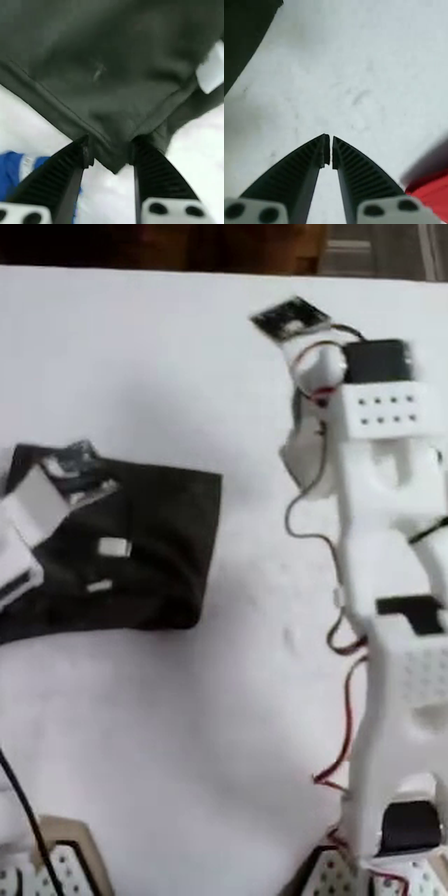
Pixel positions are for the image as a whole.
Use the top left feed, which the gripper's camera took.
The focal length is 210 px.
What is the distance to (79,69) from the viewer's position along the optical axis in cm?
14.8

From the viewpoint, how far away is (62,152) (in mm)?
114

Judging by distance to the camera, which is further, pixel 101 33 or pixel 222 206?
pixel 222 206

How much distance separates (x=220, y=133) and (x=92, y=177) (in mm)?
103

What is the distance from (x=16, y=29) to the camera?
0.143 meters

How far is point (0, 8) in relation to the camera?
0.139 metres

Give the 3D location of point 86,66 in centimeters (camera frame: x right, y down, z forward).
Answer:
(-1.8, -3.1, 14.7)

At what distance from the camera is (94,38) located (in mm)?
137

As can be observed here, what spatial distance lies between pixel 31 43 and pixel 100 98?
0.061m

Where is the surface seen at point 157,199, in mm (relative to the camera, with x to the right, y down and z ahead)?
(17, 33, 80)

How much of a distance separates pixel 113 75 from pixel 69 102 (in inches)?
1.49

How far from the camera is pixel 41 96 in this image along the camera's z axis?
0.513ft

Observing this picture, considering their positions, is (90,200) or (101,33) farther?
(90,200)

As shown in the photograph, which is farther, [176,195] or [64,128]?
[64,128]

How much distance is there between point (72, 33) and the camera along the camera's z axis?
0.136 m

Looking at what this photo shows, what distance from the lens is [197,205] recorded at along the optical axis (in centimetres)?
7.7

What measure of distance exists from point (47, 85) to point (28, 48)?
0.094 ft

